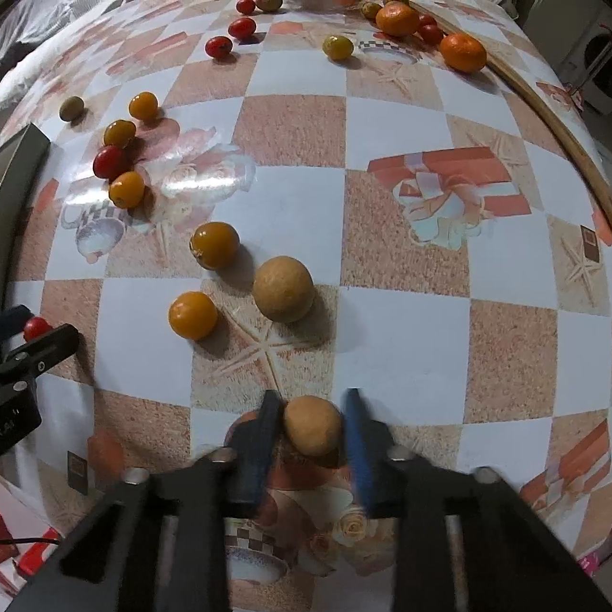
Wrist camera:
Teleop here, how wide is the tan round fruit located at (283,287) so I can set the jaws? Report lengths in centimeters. 2.4 cm
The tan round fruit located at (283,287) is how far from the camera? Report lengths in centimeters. 11.1 cm
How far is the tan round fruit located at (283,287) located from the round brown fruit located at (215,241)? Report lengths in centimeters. 3.7 cm
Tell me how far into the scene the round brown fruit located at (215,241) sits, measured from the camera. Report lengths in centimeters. 11.7 cm
